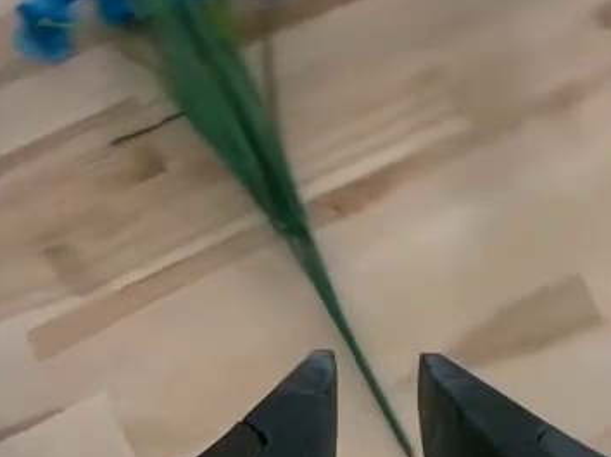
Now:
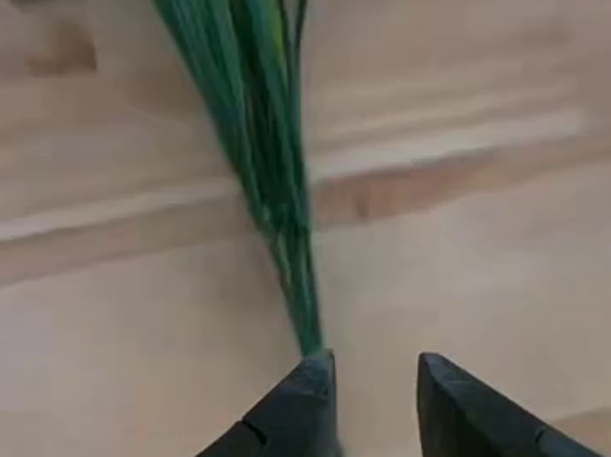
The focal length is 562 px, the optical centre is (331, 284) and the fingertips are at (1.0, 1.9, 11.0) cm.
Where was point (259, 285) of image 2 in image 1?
[289, 270]
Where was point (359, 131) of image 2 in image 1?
[328, 164]
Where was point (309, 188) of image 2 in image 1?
[304, 205]
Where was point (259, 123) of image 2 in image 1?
[266, 175]
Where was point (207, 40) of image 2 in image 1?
[225, 138]
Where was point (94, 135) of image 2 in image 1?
[174, 207]
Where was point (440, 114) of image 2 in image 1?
[375, 141]
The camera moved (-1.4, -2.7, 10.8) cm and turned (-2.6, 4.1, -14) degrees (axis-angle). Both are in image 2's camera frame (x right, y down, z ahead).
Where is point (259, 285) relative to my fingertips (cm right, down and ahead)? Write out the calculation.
Match in image 1: (289, 270)
Lens distortion: small
Without the rotation = (289, 270) rotated by (2.6, -4.1, 14) degrees = (256, 230)
Disparity in y = 230 − 285 = -55 px
Pixels from centre = 230 − 284 = -54 px
Depth = (focal length × move down − pixels from centre × move ahead) ÷ disparity = (562 × (-2.7) − (-54) × 10.8) ÷ (-55) = (-1517.4 − (-583.2)) ÷ (-55) = -934.2 ÷ (-55) = 17.0 cm
Right of the camera = (x − centre x) × depth ÷ focal length = (259 − 331) × 17.0 ÷ 562 = -2.2 cm
Down from the camera = (y − centre y) × depth ÷ focal length = (285 − 284) × 17.0 ÷ 562 = 0.0 cm
From the fingertips = (right, down, depth) − fingertips = (-2.2, 0.0, 17.0) − (1.0, 1.9, 11.0) = (-3.2, -1.9, 6.0) cm
Between the fingers? no
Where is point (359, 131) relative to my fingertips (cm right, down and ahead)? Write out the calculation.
Match in image 1: (328, 164)
Lens distortion: small
Without the rotation = (328, 164) rotated by (2.6, -4.1, 14) degrees = (320, 135)
Disparity in x = 320 − 359 = -39 px
Pixels from centre = 320 − 331 = -11 px
Depth = (focal length × move right − pixels from centre × move ahead) ÷ disparity = (562 × (-1.4) − (-11) × 10.8) ÷ (-39) = (-786.8 − (-118.8)) ÷ (-39) = -668 ÷ (-39) = 17.1 cm
Right of the camera = (x − centre x) × depth ÷ focal length = (359 − 331) × 17.1 ÷ 562 = 0.9 cm
Down from the camera = (y − centre y) × depth ÷ focal length = (131 − 284) × 17.1 ÷ 562 = -4.7 cm
From the fingertips = (right, down, depth) − fingertips = (0.9, -4.7, 17.1) − (1.0, 1.9, 11.0) = (-0.1, -6.6, 6.1) cm
Between the fingers? no
